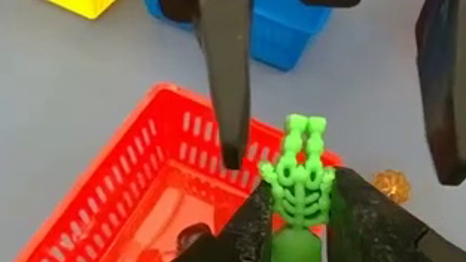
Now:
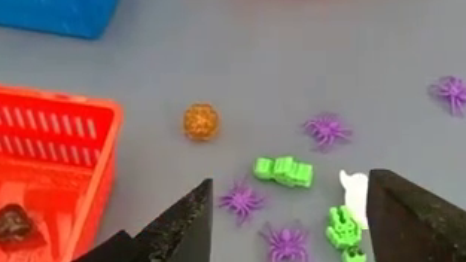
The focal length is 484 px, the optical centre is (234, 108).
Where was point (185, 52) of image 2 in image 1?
[375, 109]
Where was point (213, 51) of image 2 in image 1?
[404, 115]
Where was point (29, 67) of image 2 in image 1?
hidden
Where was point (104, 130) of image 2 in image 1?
hidden
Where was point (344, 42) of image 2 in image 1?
out of view
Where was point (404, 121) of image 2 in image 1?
out of view
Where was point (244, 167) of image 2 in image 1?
hidden
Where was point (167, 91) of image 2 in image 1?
[354, 145]
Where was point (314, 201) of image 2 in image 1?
out of view
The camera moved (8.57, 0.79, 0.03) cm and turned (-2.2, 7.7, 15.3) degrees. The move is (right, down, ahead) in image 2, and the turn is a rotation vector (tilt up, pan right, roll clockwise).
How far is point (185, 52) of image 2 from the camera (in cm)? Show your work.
Same point in image 1: (375, 109)
Lens distortion: small
Corrected for the turn = (375, 109) rotated by (2.2, -7.7, -15.3) degrees = (301, 63)
Disparity in x = 301 - 185 = 116 px
Pixels from centre = 301 - 234 = 67 px
Depth = (focal length * move right - pixels from centre * move ahead) / disparity = (484 * 8.57 - 67 * 0.03) / 116 = (4147.88 - 2.01) / 116 = 4145.87 / 116 = 35.7 cm
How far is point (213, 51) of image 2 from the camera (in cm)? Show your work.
Same point in image 1: (404, 115)
Lens distortion: small
Corrected for the turn = (404, 115) rotated by (2.2, -7.7, -15.3) degrees = (328, 62)
Disparity in x = 328 - 213 = 115 px
Pixels from centre = 328 - 234 = 94 px
Depth = (focal length * move right - pixels from centre * move ahead) / disparity = (484 * 8.57 - 94 * 0.03) / 115 = (4147.88 - 2.82) / 115 = 4145.06 / 115 = 36.0 cm
